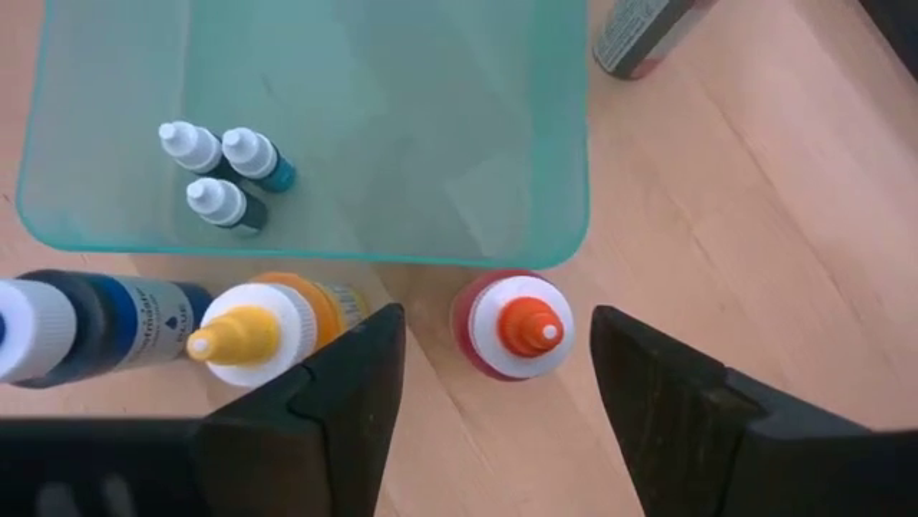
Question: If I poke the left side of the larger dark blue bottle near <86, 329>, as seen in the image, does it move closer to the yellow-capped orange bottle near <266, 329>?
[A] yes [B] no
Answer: [A]

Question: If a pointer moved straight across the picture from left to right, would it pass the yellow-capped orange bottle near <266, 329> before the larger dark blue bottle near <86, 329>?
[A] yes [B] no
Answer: [B]

